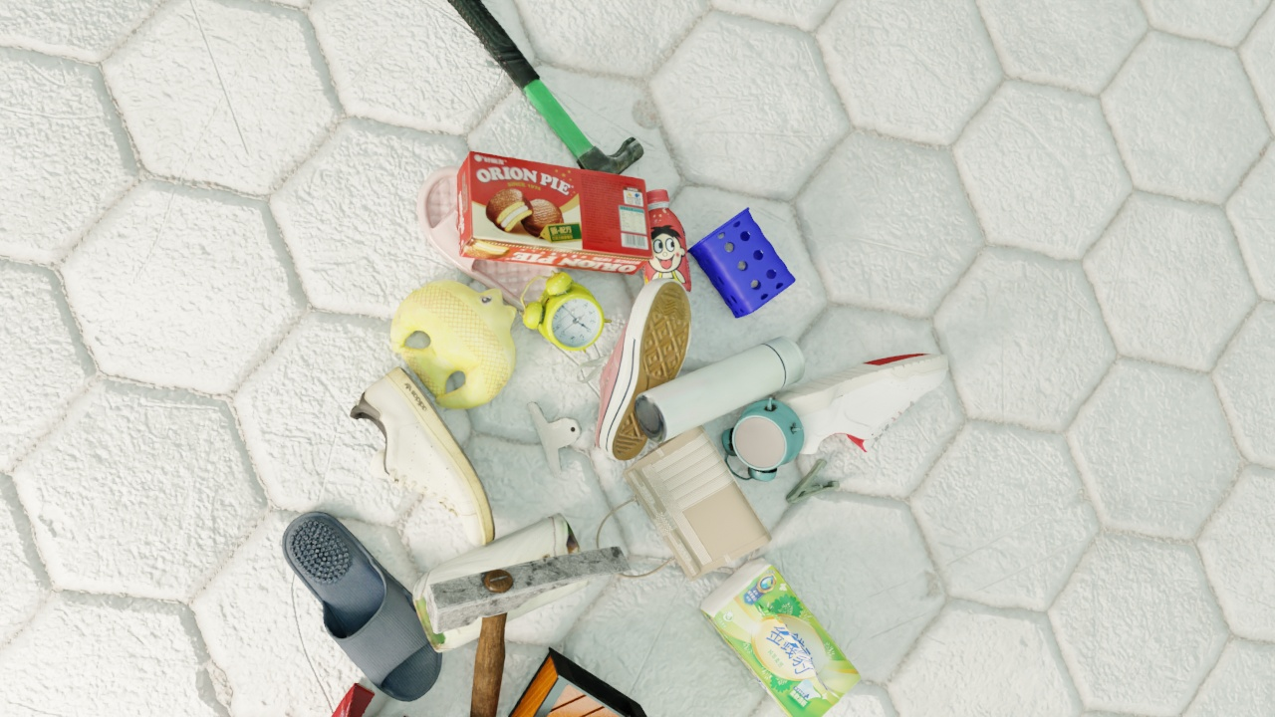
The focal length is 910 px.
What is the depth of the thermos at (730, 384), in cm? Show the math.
Opposite edges: (638, 423), (802, 352)
True span across the line of sight: about 22.5 cm
Apparent span = sqrt((802 - 638)^2 + (423 - 352)^2) = 179 px
Distance = focal length * true span / apparent span = 910 * 22.5 / 179 = 114.4 cm
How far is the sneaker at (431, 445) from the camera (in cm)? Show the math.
Opposite edges: (374, 382), (480, 545)
True span across the line of sight: about 23.4 cm
Apparent span = sqrt((480 - 374)^2 + (545 - 382)^2) = 194 px
Distance = focal length * true span / apparent span = 910 * 23.4 / 194 = 109.8 cm
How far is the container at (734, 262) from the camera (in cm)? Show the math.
Opposite edges: (717, 228), (768, 302)
True span across the line of sight: about 11.7 cm
Apparent span = sqrt((768 - 717)^2 + (302 - 228)^2) = 90 px
Distance = focal length * true span / apparent span = 910 * 11.7 / 90 = 118.3 cm
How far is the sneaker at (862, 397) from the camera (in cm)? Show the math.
Opposite edges: (799, 420), (949, 367)
True span across the line of sight: about 20.9 cm
Apparent span = sqrt((949 - 799)^2 + (420 - 367)^2) = 159 px
Distance = focal length * true span / apparent span = 910 * 20.9 / 159 = 119.6 cm
